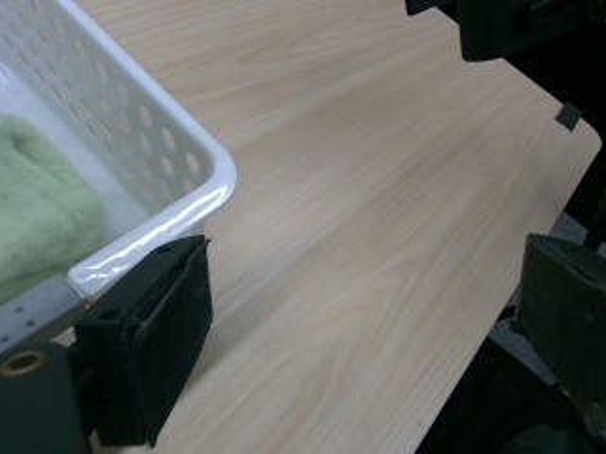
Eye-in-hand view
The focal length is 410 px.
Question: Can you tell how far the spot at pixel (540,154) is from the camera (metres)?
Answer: Somewhere near 0.348 m.

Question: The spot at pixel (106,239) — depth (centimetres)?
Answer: It's roughly 20.9 cm from the lens.

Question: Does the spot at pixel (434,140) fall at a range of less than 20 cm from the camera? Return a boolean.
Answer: false

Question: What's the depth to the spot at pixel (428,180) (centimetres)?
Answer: It's about 29.5 cm away.

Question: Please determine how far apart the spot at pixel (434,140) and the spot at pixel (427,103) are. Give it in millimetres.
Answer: Straight line: 45 mm.

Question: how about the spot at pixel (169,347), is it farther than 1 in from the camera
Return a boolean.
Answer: true

